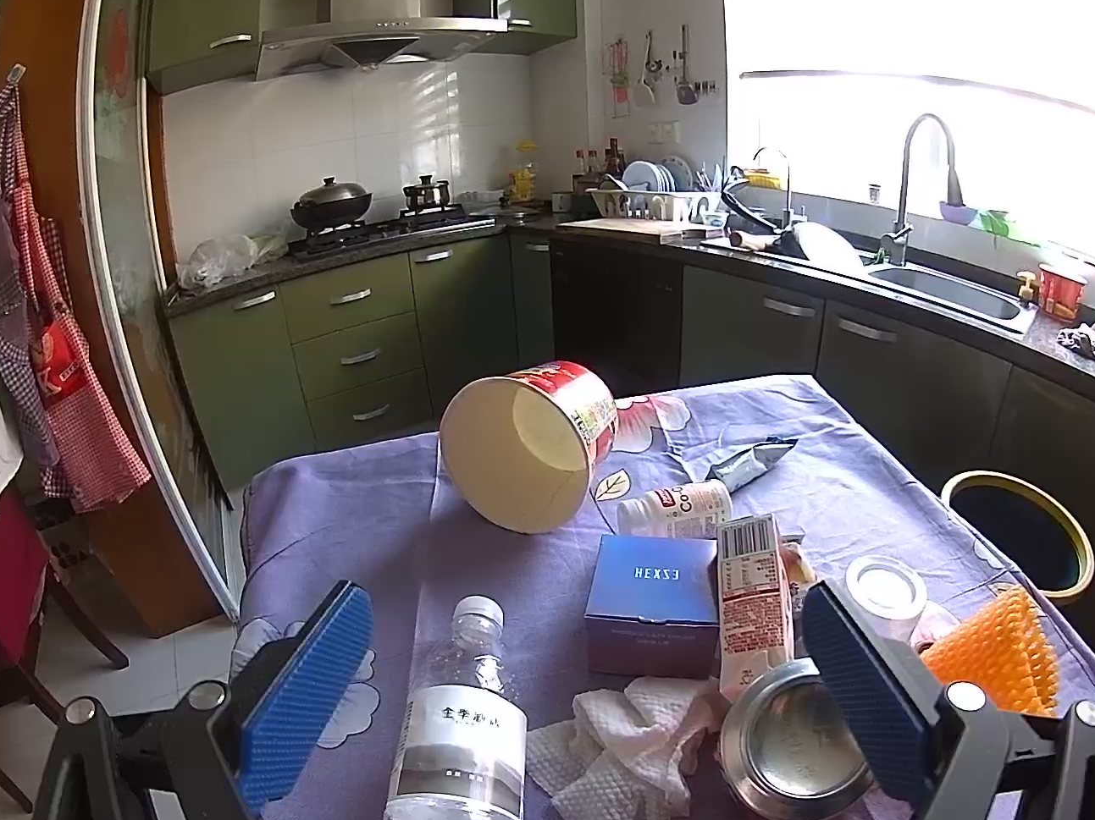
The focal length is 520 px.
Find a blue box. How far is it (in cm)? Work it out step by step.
Pixel: (654, 589)
Edges: (587, 604), (716, 608)
Size in pixels = sqrt((716 - 587)**2 + (608 - 604)**2) = 129 px
Physical size ~ 7.4 cm
Distance = focal length * physical size / size in pixels = 520 * 7.4 / 129 = 29.8 cm
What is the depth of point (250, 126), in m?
1.466
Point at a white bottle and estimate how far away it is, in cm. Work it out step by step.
Pixel: (691, 509)
Edges: (618, 509), (731, 509)
Size in pixels = 731 - 618 = 113 px
Physical size ~ 8.8 cm
Distance = focal length * physical size / size in pixels = 520 * 8.8 / 113 = 40.5 cm
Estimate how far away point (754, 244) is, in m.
1.116
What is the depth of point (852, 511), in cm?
43.2
